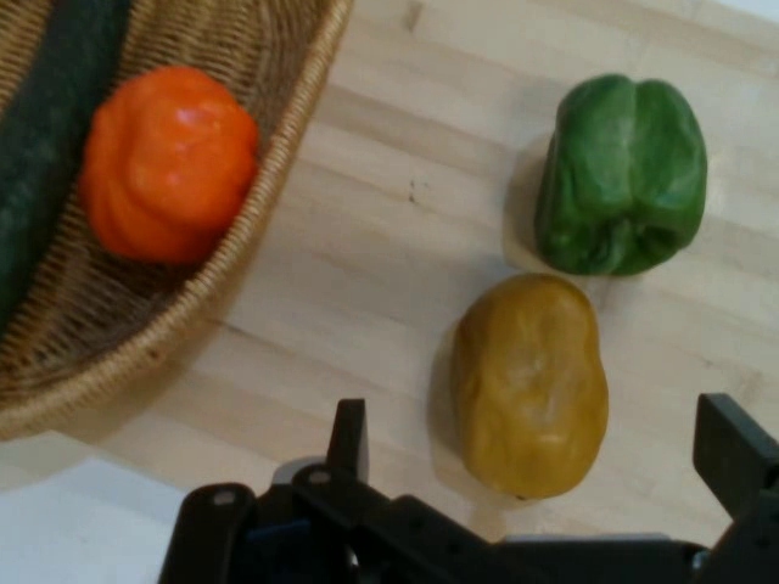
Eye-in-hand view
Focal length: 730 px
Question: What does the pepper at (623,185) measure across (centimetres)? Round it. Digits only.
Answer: 7

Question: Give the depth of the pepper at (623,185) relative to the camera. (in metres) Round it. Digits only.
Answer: 0.30

